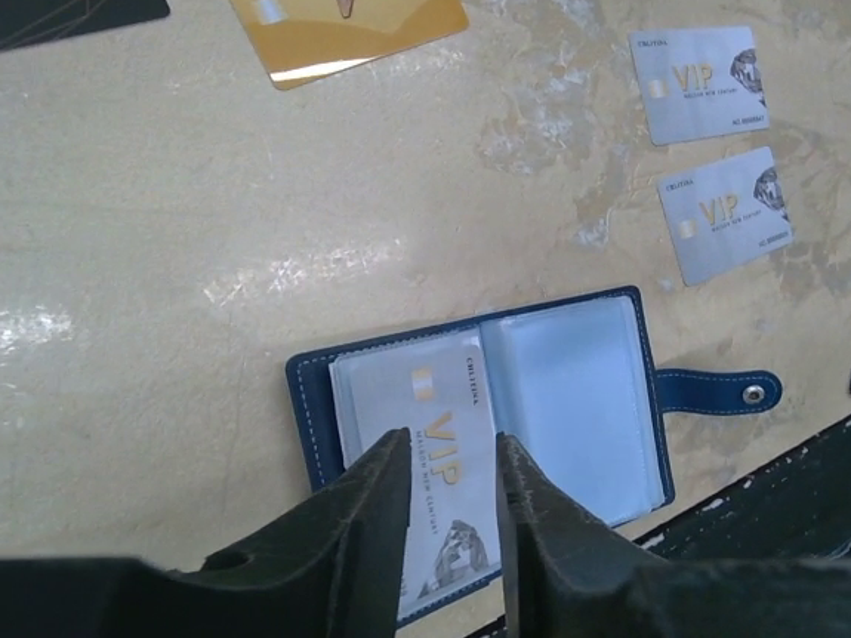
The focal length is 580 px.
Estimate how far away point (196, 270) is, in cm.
18.8
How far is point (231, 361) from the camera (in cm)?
19.3
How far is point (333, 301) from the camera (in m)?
0.208
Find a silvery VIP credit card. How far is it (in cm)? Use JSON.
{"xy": [422, 385], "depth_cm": 21.1}
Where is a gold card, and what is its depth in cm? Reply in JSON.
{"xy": [304, 37], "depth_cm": 20.5}
